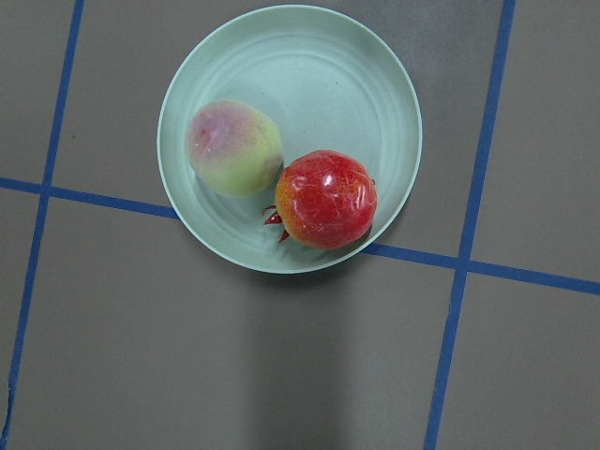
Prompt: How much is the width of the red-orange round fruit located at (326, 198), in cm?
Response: 7.7 cm

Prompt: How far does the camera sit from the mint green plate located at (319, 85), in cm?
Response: 38.7 cm

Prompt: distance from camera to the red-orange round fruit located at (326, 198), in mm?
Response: 313 mm

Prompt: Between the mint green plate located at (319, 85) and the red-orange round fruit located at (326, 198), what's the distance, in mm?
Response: 129 mm

